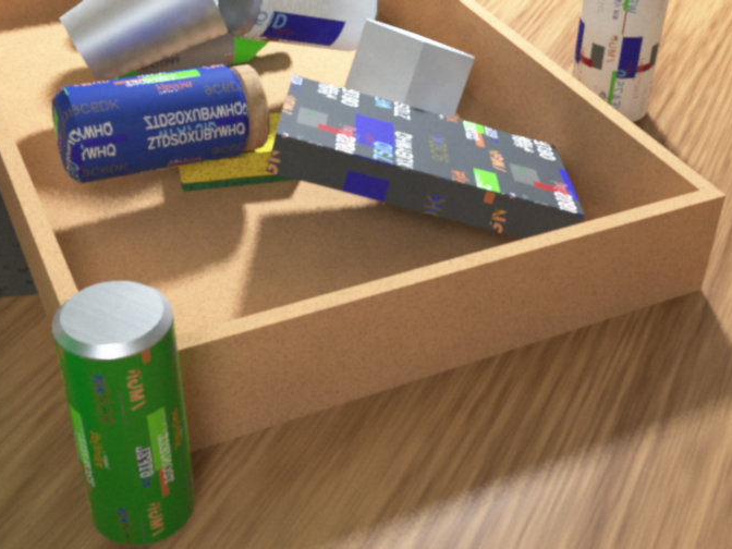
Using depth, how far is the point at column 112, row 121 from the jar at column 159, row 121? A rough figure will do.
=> 3 cm
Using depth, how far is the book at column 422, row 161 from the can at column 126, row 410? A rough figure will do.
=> 28 cm
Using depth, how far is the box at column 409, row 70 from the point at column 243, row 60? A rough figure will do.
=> 20 cm
